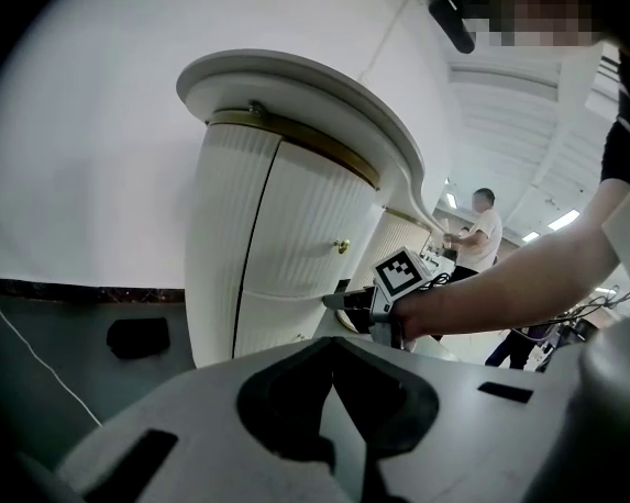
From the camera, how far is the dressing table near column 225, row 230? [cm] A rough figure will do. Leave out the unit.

23

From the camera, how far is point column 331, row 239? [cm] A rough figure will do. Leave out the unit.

26

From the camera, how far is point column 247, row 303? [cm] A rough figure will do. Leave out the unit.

27

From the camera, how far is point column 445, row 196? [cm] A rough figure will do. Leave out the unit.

430

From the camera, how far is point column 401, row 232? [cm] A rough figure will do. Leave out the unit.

76

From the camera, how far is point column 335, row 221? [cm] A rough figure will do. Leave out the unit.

25

